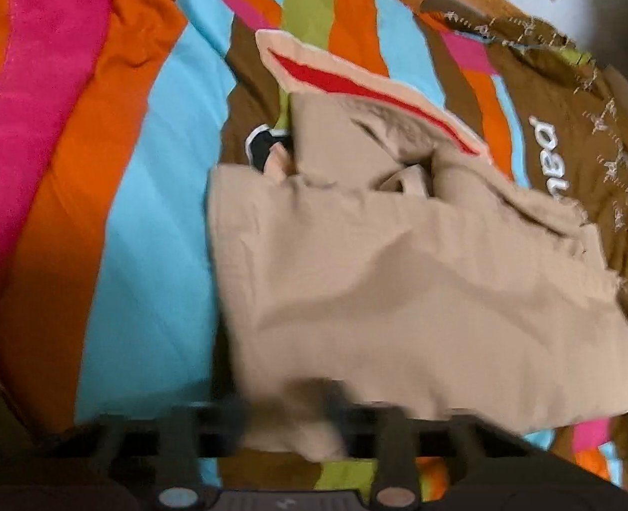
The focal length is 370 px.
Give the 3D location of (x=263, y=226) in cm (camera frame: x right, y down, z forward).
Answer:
(-2.4, -1.5, 18.3)

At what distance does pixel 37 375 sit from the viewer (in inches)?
3.73

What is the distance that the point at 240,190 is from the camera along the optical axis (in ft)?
0.620

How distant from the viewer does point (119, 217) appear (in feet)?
0.485

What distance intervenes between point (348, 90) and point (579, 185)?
17.62 inches

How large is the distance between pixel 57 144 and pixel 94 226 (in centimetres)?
4.5

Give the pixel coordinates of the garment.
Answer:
[409,293]

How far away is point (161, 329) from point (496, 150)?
498 millimetres

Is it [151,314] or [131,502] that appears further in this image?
[151,314]

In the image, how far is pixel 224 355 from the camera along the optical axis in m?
0.159

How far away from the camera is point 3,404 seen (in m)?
0.074

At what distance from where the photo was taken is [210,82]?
0.244m

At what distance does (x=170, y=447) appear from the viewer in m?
0.071

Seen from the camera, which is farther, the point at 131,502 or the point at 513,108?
the point at 513,108

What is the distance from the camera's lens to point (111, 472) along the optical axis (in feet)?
0.193

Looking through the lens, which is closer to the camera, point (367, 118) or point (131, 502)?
point (131, 502)

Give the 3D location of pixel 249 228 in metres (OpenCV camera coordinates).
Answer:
(-0.031, -0.013, 0.179)

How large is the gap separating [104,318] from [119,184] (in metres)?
0.064
